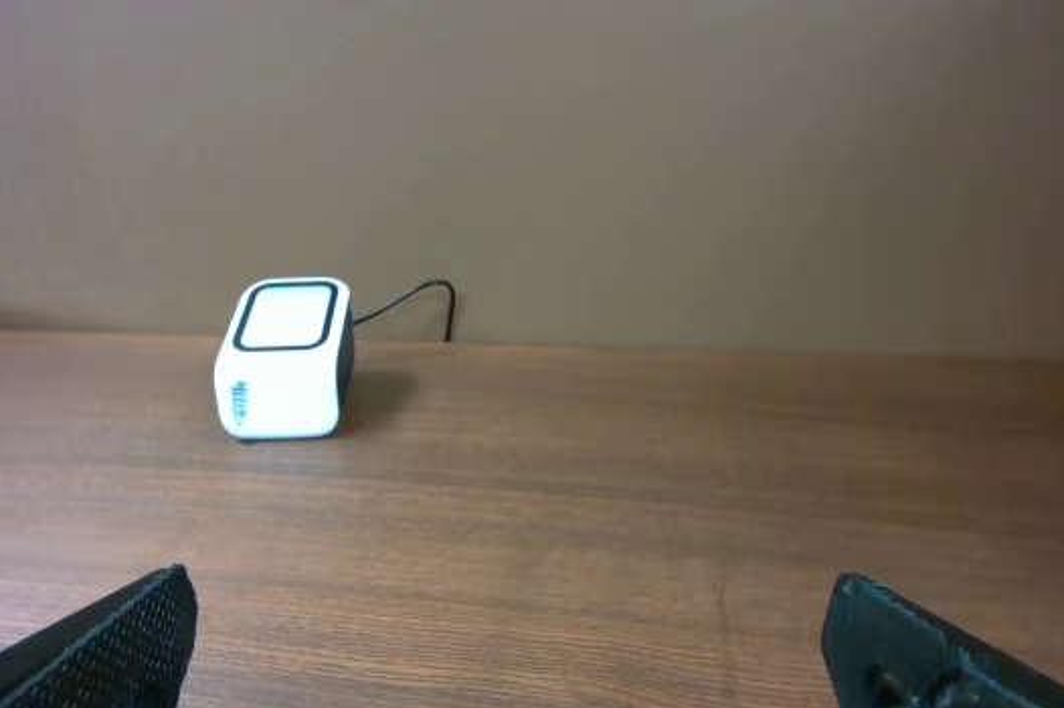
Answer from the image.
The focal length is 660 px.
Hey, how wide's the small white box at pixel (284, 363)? 0.097 meters
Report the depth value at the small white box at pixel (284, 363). 0.472 meters
